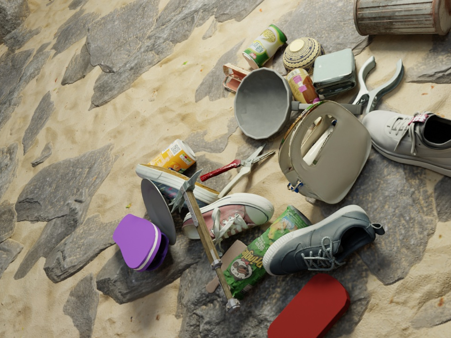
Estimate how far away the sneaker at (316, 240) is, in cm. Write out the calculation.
Edge pixels: (269, 274), (378, 223)
Physical size across the view ~ 23.0 cm
Size in pixels = sqrt((378 - 269)**2 + (274 - 223)**2) = 120 px
Focal length ~ 430 px
Depth = focal length * physical size / size in pixels = 430 * 23.0 / 120 = 82.4 cm
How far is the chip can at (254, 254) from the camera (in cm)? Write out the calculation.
Edge pixels: (301, 213), (229, 288)
Physical size across the view ~ 21.6 cm
Size in pixels = sqrt((301 - 229)**2 + (288 - 213)**2) = 104 px
Depth = focal length * physical size / size in pixels = 430 * 21.6 / 104 = 89.3 cm
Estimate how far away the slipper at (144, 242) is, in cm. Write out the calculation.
Edge pixels: (114, 230), (164, 259)
Physical size across the view ~ 14.4 cm
Size in pixels = sqrt((164 - 114)**2 + (259 - 230)**2) = 58 px
Depth = focal length * physical size / size in pixels = 430 * 14.4 / 58 = 106.8 cm
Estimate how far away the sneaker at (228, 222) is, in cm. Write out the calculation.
Edge pixels: (186, 237), (267, 199)
Physical size across the view ~ 20.0 cm
Size in pixels = sqrt((267 - 186)**2 + (237 - 199)**2) = 89 px
Depth = focal length * physical size / size in pixels = 430 * 20.0 / 89 = 96.6 cm
